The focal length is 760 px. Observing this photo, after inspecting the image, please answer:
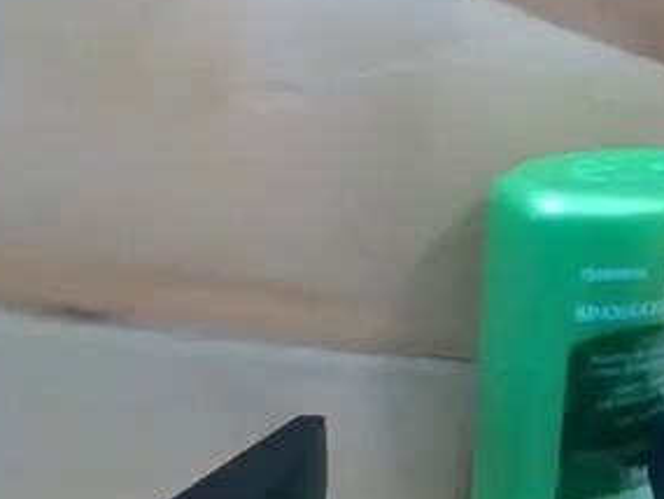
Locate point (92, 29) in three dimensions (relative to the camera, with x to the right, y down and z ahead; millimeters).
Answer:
(-26, -24, 90)

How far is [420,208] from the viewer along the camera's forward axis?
10.9 centimetres

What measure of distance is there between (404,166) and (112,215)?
3.9cm

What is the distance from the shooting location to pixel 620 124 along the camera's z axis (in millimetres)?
112

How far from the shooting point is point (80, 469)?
4.38 inches

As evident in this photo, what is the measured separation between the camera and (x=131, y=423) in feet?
0.36

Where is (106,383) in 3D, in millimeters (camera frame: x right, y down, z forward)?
(-31, 19, 107)

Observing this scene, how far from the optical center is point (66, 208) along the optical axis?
9.7 centimetres

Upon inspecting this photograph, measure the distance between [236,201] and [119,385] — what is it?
0.101 feet

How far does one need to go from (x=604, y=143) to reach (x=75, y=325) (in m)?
0.08

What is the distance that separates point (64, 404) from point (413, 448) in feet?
0.18

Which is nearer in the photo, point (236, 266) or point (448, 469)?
point (236, 266)

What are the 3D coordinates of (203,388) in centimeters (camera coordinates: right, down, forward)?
(-1.8, 2.0, 11.1)

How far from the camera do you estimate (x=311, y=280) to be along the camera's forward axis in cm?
10.9

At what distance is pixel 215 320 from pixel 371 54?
0.04 m

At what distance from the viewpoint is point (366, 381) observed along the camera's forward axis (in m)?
0.12

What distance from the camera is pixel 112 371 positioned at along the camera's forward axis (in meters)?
0.11

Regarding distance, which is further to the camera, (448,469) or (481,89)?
(448,469)

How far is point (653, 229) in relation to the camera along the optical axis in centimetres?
9.2

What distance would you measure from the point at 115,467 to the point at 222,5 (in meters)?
0.07
